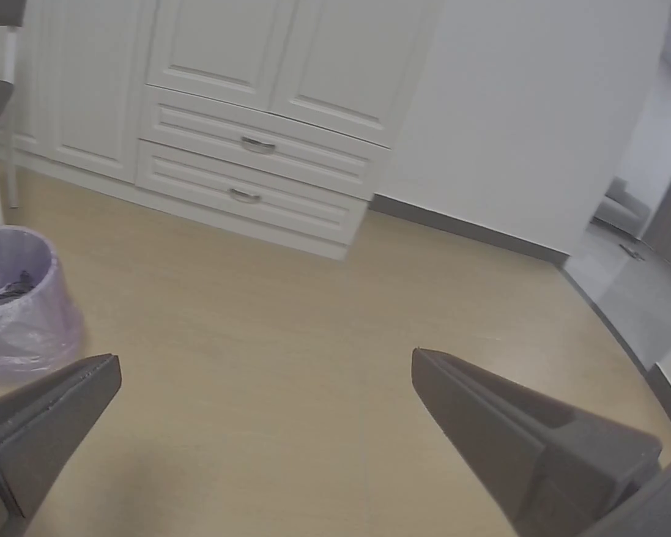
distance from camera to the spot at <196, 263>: 35.0 inches
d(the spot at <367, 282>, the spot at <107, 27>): 47.4 inches
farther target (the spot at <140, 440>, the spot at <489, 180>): The spot at <489, 180>
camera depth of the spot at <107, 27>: 23.6 inches
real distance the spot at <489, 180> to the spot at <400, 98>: 39.9 inches
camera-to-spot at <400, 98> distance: 33.2 inches
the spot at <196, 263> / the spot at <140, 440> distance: 21.0 inches
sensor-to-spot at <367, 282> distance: 45.3 inches
